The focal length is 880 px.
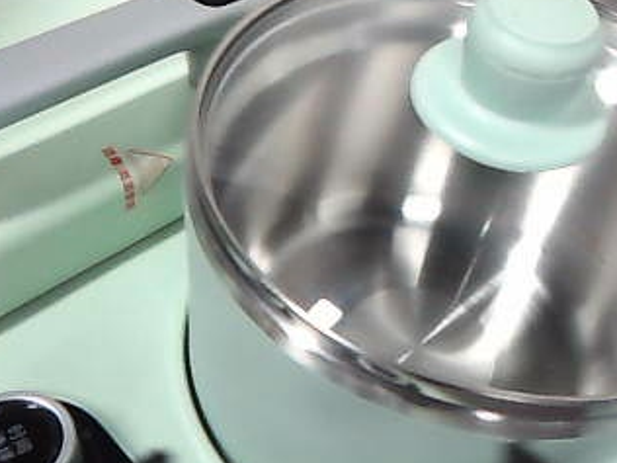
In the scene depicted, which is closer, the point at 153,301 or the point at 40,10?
the point at 153,301

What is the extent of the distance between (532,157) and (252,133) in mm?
86

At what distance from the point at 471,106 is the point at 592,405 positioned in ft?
0.24

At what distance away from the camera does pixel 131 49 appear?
0.27m

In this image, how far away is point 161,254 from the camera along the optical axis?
0.31m

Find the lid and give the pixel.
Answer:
(516,190)

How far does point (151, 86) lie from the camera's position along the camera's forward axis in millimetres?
296

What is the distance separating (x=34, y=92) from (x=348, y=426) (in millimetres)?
135

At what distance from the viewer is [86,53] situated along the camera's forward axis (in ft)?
0.87

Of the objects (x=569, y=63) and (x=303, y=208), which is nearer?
(x=569, y=63)

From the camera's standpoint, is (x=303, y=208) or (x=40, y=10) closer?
(x=303, y=208)

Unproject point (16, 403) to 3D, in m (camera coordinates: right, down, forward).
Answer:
(-0.080, 0.048, 0.244)

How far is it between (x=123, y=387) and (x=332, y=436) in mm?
93

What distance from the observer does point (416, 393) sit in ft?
0.59

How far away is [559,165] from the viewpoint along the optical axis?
0.669 ft

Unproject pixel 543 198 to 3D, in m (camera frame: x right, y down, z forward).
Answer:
(0.068, -0.010, 0.254)

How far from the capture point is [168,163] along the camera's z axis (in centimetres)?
30.0

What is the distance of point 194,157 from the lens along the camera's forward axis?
0.22 m
